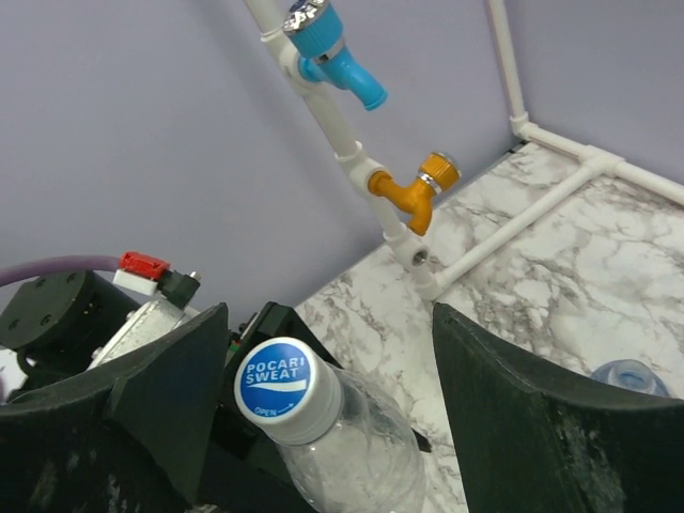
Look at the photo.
Reading across the image the way English is read, which one comes earlier, the bottle located at (631,374) or the orange tap located at (438,173)?
Answer: the orange tap
Compared with the blue tap located at (314,29), does the orange tap located at (438,173) need the focus ring turned more toward minimum focus?
Answer: no
If the image is revealed gradually from the bottom up, which of the bottle located at (631,374) or the blue tap located at (314,29) appears last?
Answer: the blue tap
Suppose a coordinate system puts the blue tap located at (314,29) at a higher x than the bottle located at (631,374). Toward which image side, left or right, does x increase?
Answer: left
Which way in the image should the orange tap located at (438,173) be dragged so it ends up nearer the blue tap located at (314,29), right or left?
Answer: left
